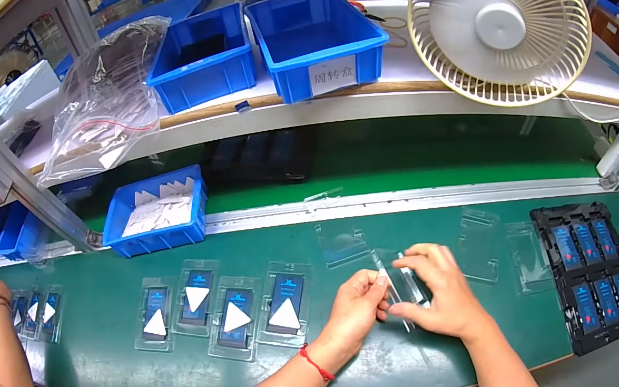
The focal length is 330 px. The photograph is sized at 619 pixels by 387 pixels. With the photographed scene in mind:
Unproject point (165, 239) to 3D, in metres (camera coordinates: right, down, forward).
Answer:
(-0.246, 0.071, 0.509)

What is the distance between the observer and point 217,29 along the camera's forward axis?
47.0 cm

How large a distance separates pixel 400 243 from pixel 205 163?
15.81 inches

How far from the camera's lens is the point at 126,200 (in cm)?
57.2

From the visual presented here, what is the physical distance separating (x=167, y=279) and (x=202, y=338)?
0.124 m

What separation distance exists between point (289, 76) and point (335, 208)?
0.268m

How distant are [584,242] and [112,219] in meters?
0.869

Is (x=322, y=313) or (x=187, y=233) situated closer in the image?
(x=322, y=313)

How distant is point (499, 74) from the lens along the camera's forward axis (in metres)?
0.334

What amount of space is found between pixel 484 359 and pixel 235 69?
0.463m

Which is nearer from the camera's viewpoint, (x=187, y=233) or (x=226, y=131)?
(x=226, y=131)

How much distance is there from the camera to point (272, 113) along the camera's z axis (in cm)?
40.1

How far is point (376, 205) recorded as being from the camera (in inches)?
21.26

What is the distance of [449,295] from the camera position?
1.138 feet

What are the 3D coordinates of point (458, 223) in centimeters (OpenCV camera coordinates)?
(24.3, 4.5, 49.0)

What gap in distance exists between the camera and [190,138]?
1.375 feet

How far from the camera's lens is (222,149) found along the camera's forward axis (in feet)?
2.068

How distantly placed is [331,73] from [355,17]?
0.329 feet

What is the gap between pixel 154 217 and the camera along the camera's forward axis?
1.778ft

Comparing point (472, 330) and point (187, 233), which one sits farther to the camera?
point (187, 233)

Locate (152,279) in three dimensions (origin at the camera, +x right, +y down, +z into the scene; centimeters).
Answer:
(-27.5, 13.8, 50.0)
